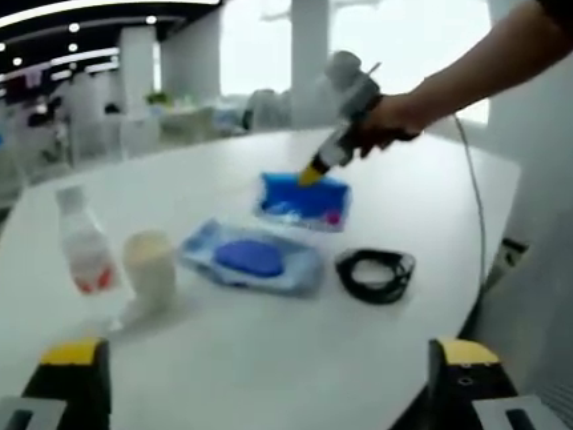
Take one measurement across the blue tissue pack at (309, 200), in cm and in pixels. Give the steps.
Real span ≈ 12.6 cm
Endpoints: (262, 191), (347, 208)
Apparent span = sqrt((347 - 262)^2 + (208 - 191)^2) = 87 px
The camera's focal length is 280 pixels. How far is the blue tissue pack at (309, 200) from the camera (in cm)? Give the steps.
Depth = focal length * real span / apparent span = 280 * 12.6 / 87 = 40.6 cm
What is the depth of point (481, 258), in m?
0.396
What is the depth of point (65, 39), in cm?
354.5
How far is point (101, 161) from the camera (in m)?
1.875
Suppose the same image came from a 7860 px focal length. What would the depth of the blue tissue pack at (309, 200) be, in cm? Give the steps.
Depth = focal length * real span / apparent span = 7860 * 12.6 / 87 = 1138.3 cm
